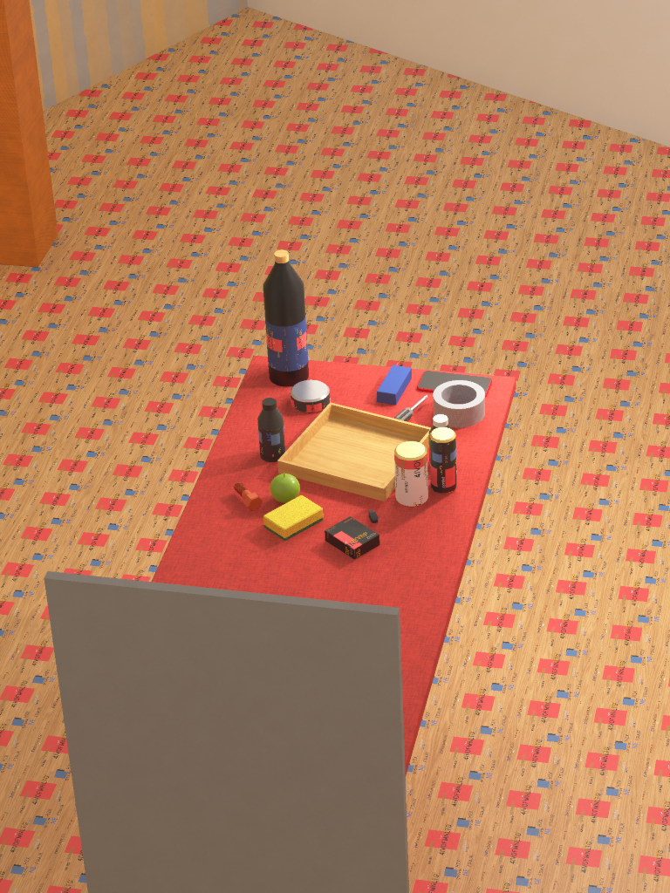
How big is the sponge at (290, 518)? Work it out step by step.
Physical span: about 11.1 cm
Edges: (269, 530), (317, 504)
Span in pixels = sqrt((317 - 269)^2 + (530 - 504)^2) = 55 px
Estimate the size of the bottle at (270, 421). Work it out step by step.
Physical span: about 14.1 cm
Edges: (269, 397), (273, 461)
Span in pixels = sqrt((273 - 269)^2 + (461 - 397)^2) = 64 px
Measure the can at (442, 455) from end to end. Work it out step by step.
Physical span: about 13.9 cm
Edges: (442, 427), (443, 493)
Span in pixels = sqrt((443 - 442)^2 + (493 - 427)^2) = 66 px
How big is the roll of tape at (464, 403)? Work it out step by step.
Physical span: about 10.7 cm
Edges: (434, 403), (484, 403)
Span in pixels = 484 - 434 = 50 px
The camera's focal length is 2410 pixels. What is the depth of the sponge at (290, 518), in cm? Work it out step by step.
Depth = focal length * physical span / span in pixels = 2410 * 11.1 / 55 = 486.4 cm
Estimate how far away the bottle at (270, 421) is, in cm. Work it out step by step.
Depth = focal length * physical span / span in pixels = 2410 * 14.1 / 64 = 531.0 cm
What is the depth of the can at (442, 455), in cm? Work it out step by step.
Depth = focal length * physical span / span in pixels = 2410 * 13.9 / 66 = 507.6 cm
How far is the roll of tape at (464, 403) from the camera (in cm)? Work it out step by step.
Depth = focal length * physical span / span in pixels = 2410 * 10.7 / 50 = 515.7 cm
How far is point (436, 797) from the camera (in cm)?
530.7
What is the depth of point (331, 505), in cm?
490.3
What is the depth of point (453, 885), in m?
5.084
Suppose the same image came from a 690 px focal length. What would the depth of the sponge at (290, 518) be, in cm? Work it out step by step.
Depth = focal length * physical span / span in pixels = 690 * 11.1 / 55 = 139.3 cm
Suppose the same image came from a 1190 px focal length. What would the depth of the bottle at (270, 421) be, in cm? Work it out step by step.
Depth = focal length * physical span / span in pixels = 1190 * 14.1 / 64 = 262.2 cm
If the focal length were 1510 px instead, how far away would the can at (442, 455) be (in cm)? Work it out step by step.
Depth = focal length * physical span / span in pixels = 1510 * 13.9 / 66 = 318.0 cm
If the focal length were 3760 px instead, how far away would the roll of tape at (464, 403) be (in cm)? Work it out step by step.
Depth = focal length * physical span / span in pixels = 3760 * 10.7 / 50 = 804.6 cm
